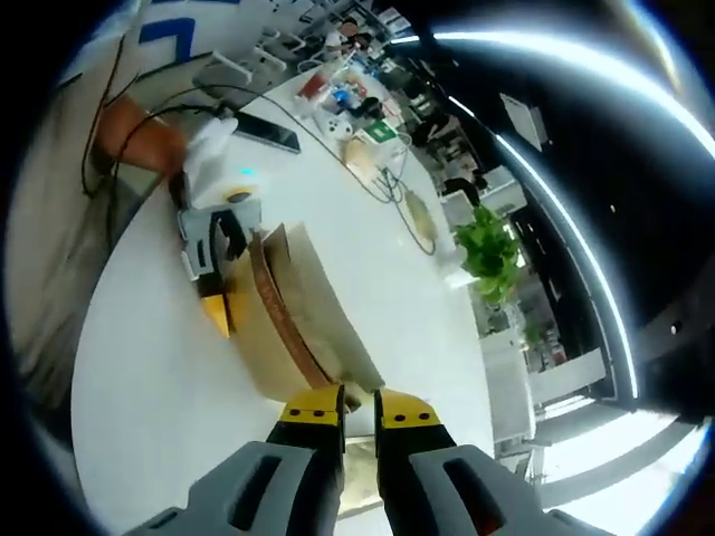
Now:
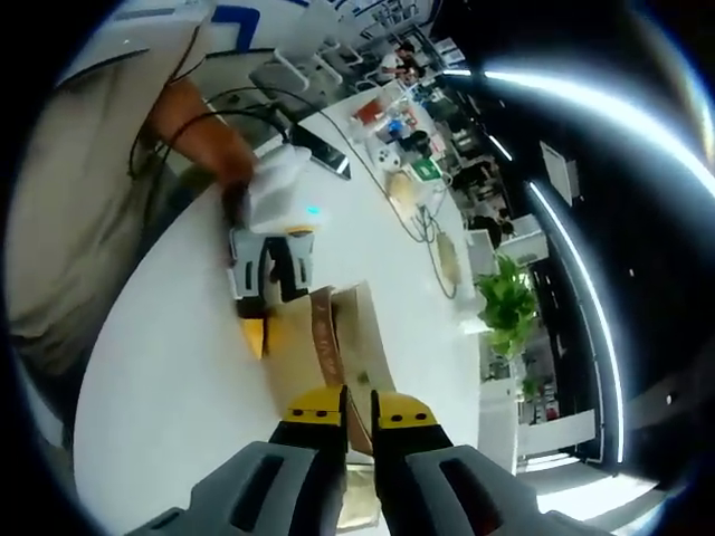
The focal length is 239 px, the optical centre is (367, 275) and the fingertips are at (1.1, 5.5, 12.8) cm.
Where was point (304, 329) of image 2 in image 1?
[251, 289]
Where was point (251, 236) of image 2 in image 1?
[196, 213]
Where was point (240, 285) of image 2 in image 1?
[195, 264]
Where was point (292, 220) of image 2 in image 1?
[226, 185]
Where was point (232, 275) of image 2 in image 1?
[186, 256]
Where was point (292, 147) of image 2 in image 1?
[218, 120]
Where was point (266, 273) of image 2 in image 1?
[220, 250]
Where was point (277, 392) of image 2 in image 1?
[252, 367]
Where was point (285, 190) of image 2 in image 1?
[216, 160]
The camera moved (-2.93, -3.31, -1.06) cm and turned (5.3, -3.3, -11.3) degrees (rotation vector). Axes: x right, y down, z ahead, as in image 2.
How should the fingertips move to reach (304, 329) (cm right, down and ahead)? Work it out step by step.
In image 1: (251, 289)
Lens distortion: too large to triangulate
Depth ≈ 18.2 cm
Right of the camera ≈ -5.0 cm
Down from the camera ≈ 4.3 cm
Offset = (right, down, depth) - fingertips = (-5.0, 4.3, 18.2) - (1.1, 5.5, 12.8) = (-6.1, -1.2, 5.4) cm
Between the fingers? no
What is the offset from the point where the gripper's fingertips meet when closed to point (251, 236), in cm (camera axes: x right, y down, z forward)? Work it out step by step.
In image 1: (196, 213)
Lens distortion: too large to triangulate
Depth ≈ 20.8 cm
Right of the camera ≈ -11.1 cm
Down from the camera ≈ -3.8 cm
Offset = (right, down, depth) - fingertips = (-11.1, -3.8, 20.8) - (1.1, 5.5, 12.8) = (-12.2, -9.3, 8.0) cm
Between the fingers? no
